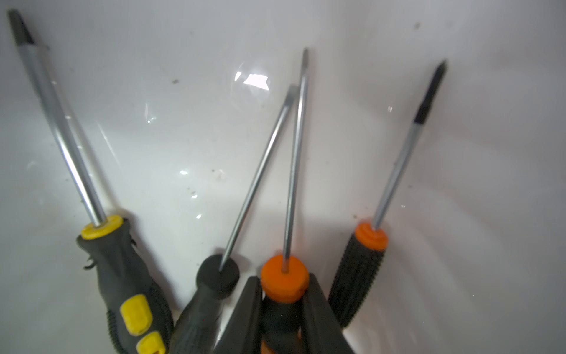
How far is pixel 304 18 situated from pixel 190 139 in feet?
0.177

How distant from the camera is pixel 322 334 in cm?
6.2

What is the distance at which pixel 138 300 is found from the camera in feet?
0.303

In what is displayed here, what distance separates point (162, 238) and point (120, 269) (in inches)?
0.79

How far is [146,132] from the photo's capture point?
7.5 cm

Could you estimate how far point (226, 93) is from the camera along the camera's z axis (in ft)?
0.225

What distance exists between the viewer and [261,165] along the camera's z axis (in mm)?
76

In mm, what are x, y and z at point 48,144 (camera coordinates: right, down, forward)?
(-86, -10, 74)

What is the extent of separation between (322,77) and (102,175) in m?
0.094

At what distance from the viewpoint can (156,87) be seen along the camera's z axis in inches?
2.72

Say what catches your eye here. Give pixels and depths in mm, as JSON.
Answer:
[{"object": "yellow-and-black screwdriver", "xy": [123, 276], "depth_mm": 88}]

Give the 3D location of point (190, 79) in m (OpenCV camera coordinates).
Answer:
(-0.030, -0.030, 0.068)

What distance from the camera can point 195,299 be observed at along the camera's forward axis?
0.093 m

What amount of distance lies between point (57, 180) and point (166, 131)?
0.049 m

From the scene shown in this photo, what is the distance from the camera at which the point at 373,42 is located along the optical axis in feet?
0.195

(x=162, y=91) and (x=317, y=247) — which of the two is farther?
(x=317, y=247)

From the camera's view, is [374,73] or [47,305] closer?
[374,73]

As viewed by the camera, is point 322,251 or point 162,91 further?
point 322,251
